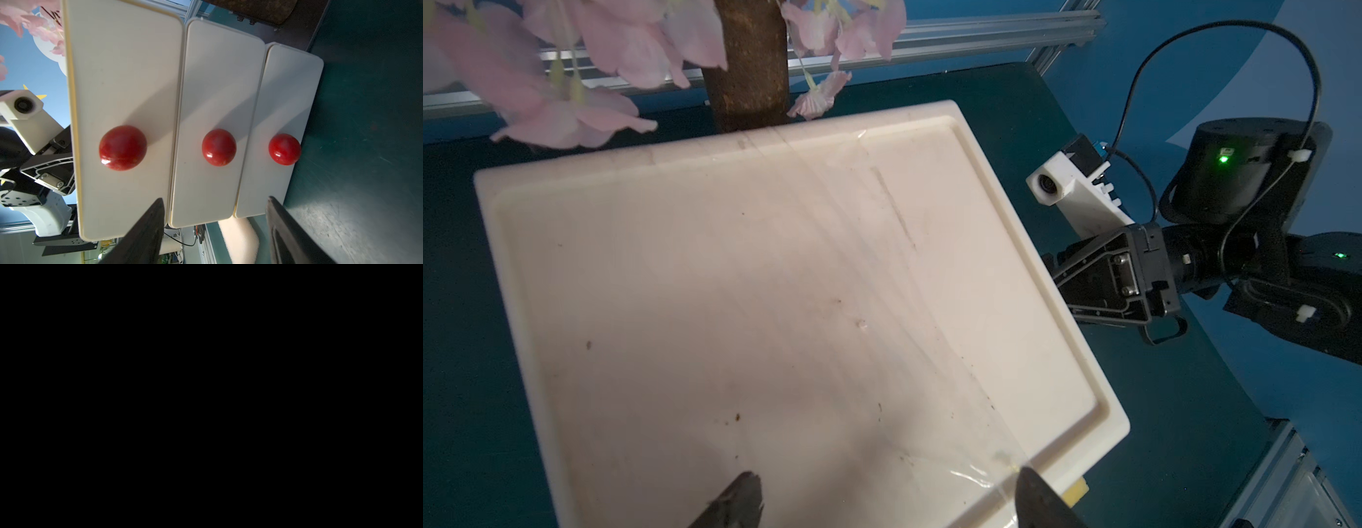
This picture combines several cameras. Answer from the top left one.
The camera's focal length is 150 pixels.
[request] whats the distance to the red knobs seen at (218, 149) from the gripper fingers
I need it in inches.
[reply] 1.7 inches
